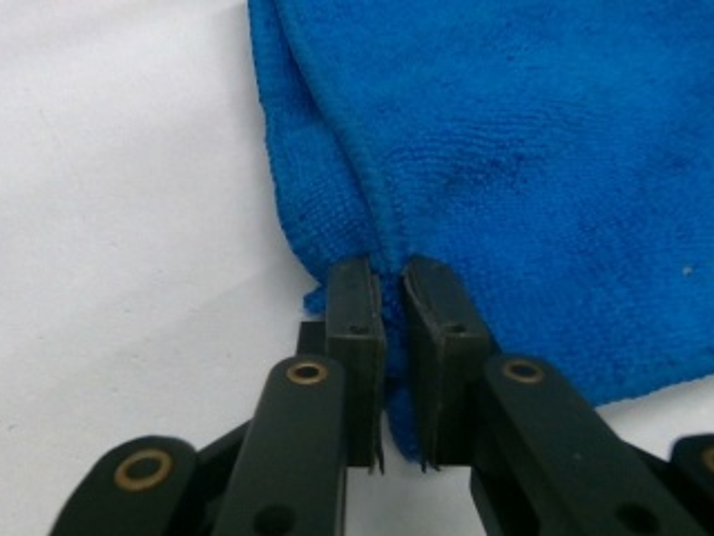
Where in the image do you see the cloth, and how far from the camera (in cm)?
(556, 168), 12.0 cm

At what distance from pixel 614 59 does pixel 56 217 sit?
163mm

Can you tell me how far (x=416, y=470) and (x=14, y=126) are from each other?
5.49 inches

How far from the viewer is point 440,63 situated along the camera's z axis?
130 mm

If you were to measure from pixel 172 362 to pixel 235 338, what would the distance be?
1.5 cm

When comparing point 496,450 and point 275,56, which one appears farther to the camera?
point 275,56

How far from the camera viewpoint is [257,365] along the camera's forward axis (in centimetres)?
11.2

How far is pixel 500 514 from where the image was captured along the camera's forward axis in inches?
2.61

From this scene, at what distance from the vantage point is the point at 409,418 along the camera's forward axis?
0.301 feet

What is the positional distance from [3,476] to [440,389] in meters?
0.093

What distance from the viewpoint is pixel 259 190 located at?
5.15 inches

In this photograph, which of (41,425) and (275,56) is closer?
(41,425)

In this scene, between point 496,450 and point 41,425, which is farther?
point 41,425

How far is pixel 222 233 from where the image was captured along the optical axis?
0.409 feet

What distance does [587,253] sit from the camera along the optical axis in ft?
0.350

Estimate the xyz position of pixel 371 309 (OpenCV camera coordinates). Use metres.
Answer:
(0.002, 0.007, 0.082)

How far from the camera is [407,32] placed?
0.447ft

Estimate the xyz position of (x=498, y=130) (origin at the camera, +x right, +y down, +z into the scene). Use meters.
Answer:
(0.034, -0.033, 0.118)
